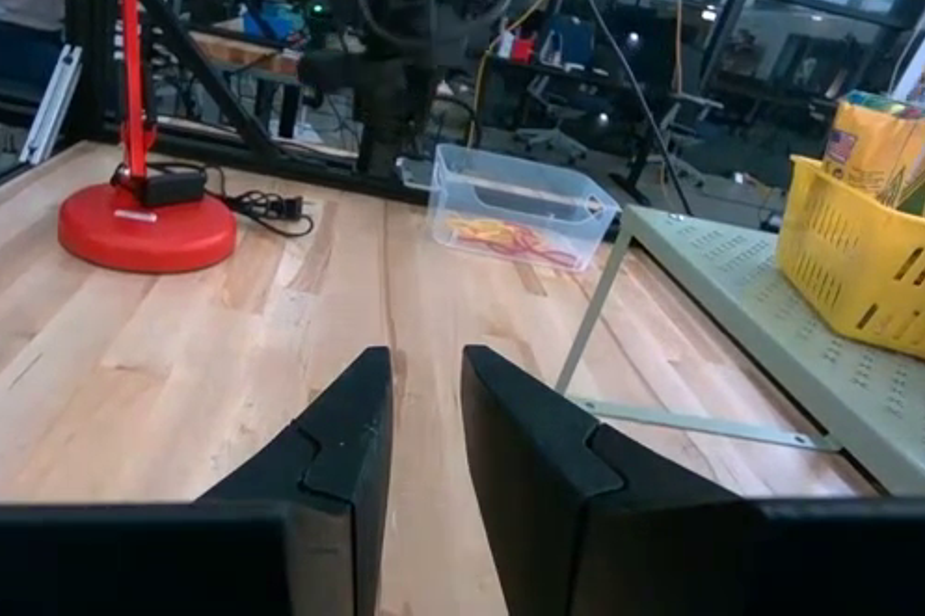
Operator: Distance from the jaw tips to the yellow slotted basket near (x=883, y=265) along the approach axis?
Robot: ~13.4 cm
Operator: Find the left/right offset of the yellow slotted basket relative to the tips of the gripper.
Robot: 19.1 cm right
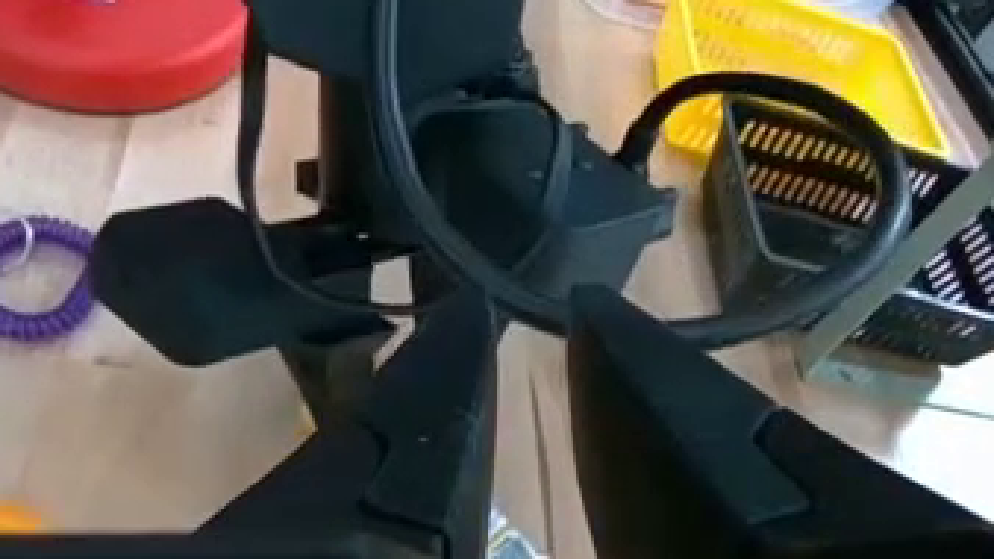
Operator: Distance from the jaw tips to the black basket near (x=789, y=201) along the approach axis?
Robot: ~38.5 cm
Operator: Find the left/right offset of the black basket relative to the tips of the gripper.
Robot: 16.8 cm right
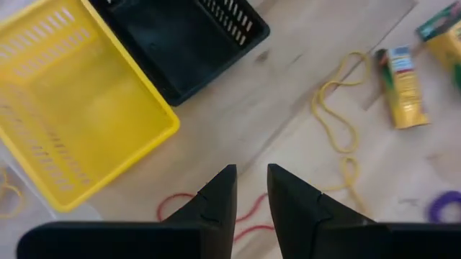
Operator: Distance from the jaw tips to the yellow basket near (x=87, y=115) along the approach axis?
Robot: ~12.5 cm
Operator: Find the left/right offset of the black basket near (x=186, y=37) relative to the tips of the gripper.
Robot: 6.0 cm left
